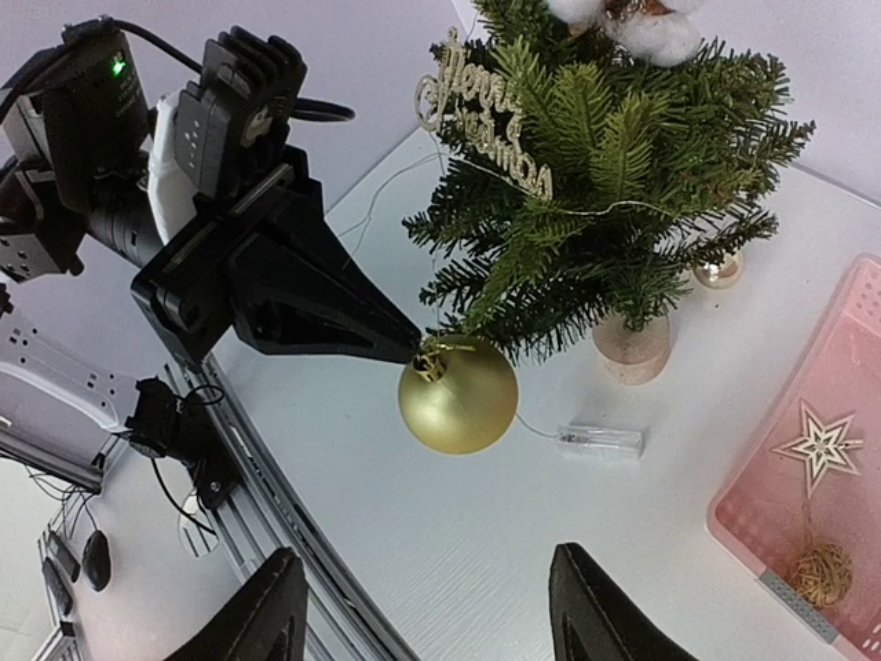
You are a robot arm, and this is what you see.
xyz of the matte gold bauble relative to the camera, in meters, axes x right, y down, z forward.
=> 0.011, 0.029, 0.199
